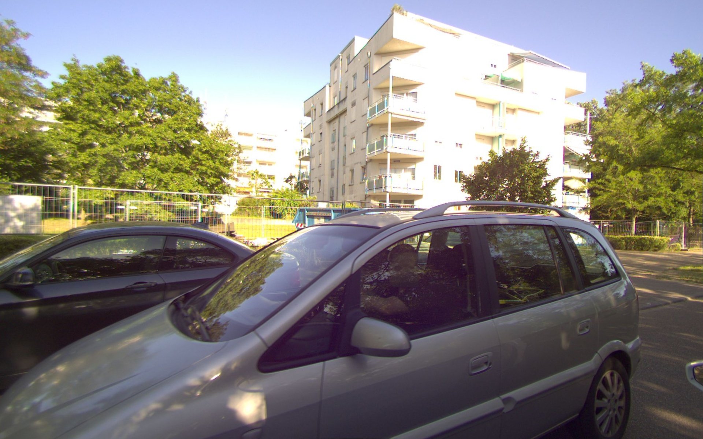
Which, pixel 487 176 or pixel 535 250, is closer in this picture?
pixel 535 250

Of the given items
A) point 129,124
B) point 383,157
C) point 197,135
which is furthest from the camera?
point 383,157

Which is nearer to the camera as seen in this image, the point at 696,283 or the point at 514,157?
the point at 696,283

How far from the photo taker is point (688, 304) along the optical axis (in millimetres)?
7525

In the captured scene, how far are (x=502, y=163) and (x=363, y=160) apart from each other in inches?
588

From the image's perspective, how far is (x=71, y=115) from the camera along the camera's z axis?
23.3m

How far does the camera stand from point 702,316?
21.1 ft

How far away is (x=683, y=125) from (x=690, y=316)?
43.8 feet

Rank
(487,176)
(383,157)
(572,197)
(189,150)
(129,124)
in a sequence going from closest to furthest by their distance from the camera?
(487,176), (129,124), (189,150), (383,157), (572,197)

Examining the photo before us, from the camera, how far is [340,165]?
35743 millimetres

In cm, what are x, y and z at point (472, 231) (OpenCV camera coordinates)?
(71, 5, 215)

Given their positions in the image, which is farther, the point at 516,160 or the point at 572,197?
the point at 572,197

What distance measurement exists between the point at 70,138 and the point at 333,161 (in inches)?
856

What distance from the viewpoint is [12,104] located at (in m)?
18.8

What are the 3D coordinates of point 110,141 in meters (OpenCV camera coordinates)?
(-13.52, -4.32, 19.97)

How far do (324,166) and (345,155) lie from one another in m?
6.06

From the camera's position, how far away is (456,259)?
2455 millimetres

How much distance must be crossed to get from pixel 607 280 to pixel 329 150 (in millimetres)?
36999

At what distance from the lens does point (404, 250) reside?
6.65 feet

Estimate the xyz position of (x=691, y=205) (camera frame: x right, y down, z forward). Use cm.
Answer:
(3283, -154, 3511)

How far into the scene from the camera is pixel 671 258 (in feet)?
54.5

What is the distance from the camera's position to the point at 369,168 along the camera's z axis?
29050 millimetres

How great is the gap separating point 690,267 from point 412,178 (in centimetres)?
1638
